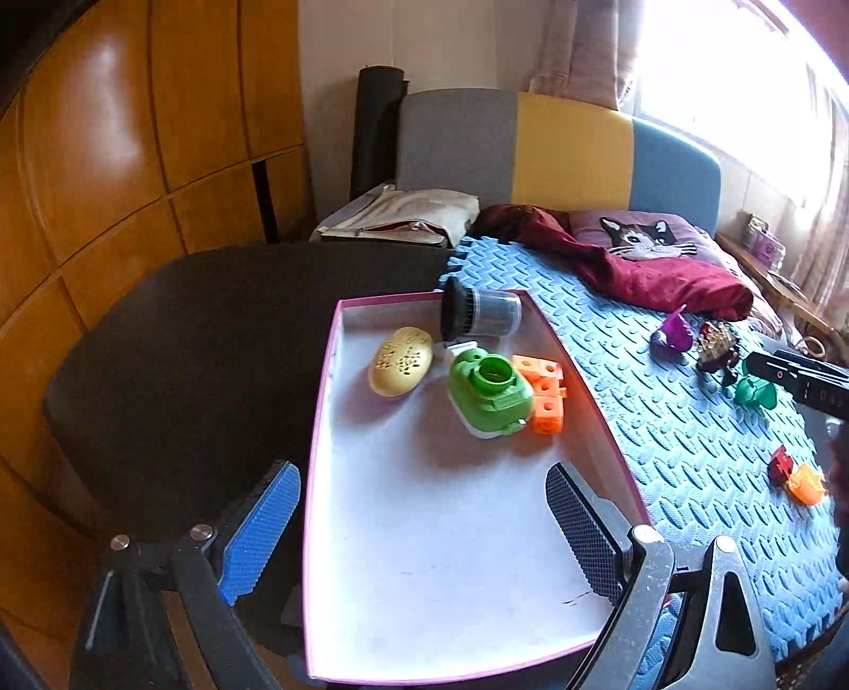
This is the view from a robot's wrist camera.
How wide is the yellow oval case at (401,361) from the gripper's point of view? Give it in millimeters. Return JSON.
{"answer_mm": 42}
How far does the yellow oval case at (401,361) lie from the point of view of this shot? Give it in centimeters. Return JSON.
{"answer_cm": 24.1}
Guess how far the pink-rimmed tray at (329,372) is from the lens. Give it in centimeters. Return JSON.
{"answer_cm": 24.2}
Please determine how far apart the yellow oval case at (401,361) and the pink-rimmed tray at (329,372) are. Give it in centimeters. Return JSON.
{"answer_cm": 5.6}
